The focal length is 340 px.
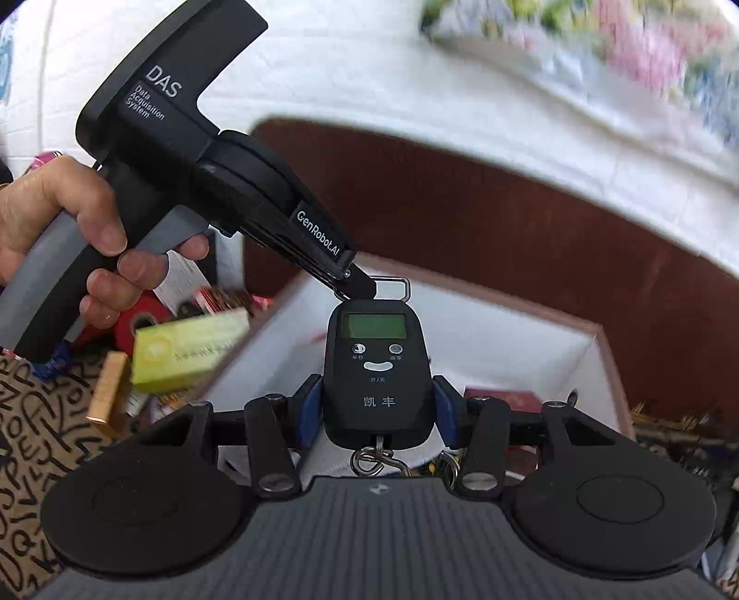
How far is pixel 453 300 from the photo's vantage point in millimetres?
355

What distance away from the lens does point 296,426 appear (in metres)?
0.089

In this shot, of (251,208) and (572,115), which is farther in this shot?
(572,115)

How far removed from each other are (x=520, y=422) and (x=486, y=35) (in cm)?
27.4

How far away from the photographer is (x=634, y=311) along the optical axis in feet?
1.008

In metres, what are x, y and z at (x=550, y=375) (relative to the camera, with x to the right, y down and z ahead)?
(0.201, 0.089, 0.365)

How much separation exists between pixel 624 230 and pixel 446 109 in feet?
0.696

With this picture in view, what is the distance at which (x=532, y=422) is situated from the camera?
0.271ft

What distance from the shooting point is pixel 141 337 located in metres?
0.277

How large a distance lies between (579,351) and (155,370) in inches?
16.90

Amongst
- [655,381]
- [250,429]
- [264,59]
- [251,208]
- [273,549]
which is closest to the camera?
[273,549]

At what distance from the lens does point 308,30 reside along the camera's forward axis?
273 mm

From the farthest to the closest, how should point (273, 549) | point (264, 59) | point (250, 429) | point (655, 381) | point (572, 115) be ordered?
point (655, 381) → point (264, 59) → point (572, 115) → point (250, 429) → point (273, 549)

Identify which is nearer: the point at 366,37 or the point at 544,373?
the point at 366,37

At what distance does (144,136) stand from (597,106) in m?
0.342

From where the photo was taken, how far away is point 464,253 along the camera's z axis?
33.6 cm

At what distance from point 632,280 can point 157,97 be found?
0.405 m

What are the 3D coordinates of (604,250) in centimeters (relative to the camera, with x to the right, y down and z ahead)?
(22.6, -4.8, 29.2)

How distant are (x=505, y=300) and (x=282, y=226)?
27.3 cm

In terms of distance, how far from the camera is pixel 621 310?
12.28 inches

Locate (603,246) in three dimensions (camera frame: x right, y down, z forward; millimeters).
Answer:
(224, -52, 290)

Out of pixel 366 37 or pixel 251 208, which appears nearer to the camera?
pixel 251 208

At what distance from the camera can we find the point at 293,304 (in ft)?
0.916
